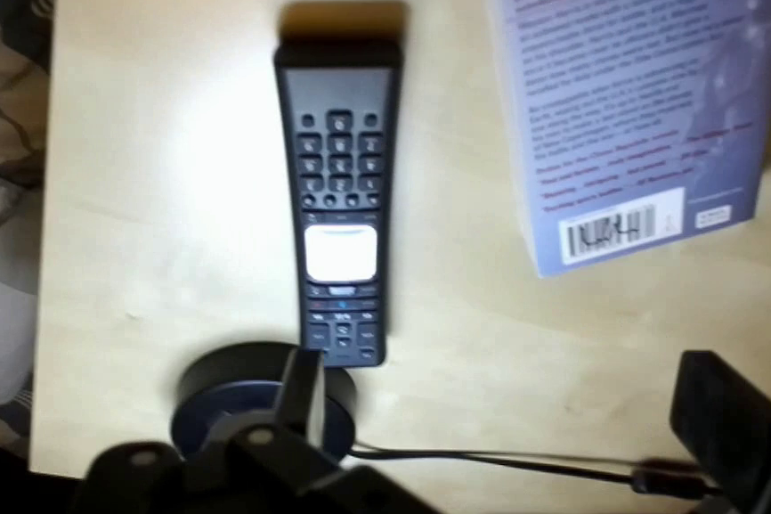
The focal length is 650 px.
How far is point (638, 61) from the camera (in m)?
0.252
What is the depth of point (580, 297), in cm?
38.6
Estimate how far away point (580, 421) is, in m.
0.479
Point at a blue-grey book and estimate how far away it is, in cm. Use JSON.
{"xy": [643, 115], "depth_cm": 26.9}
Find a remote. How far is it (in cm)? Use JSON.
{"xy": [342, 172], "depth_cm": 28.6}
